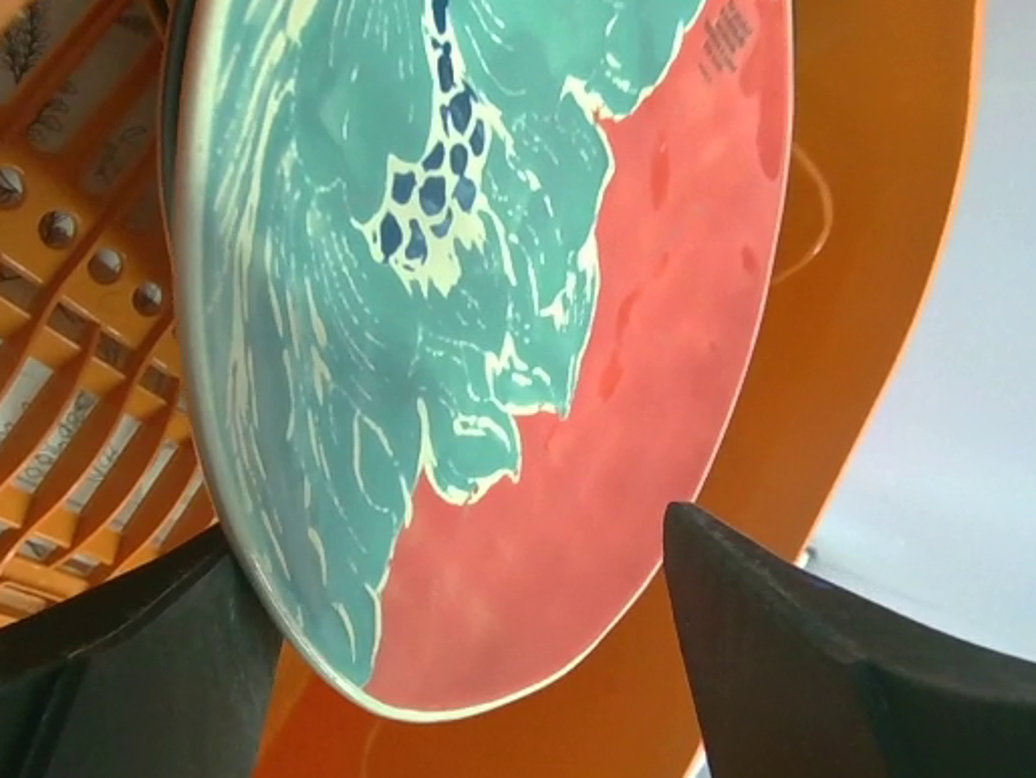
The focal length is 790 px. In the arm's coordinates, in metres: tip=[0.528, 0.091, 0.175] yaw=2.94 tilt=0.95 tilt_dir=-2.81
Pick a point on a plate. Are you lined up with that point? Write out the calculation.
Plate: pixel (549, 383)
Going straight down, the gripper lands at: (127, 354)
Error right in the picture ~ 0.060 m
Error up in the picture ~ 0.001 m
Picture right, in the arm's axes = (cos(yaw), sin(yaw)) = (cos(2.94), sin(2.94)) = (-0.980, 0.200)
Picture up, in the arm's axes = (-sin(yaw), cos(yaw)) = (-0.200, -0.980)
Move = error right * picture right + error up * picture up = 0.060 * (-0.980, 0.200) + 0.001 * (-0.200, -0.980) = (-0.059, 0.011) m
New position = tip + move = (0.528, 0.091) + (-0.059, 0.011) = (0.469, 0.102) m
Distance to move = sqrt((-0.059)**2 + 0.011**2) = 0.060 m
Lined up (within 0.02 m)? 0.060 >= 0.02, so no
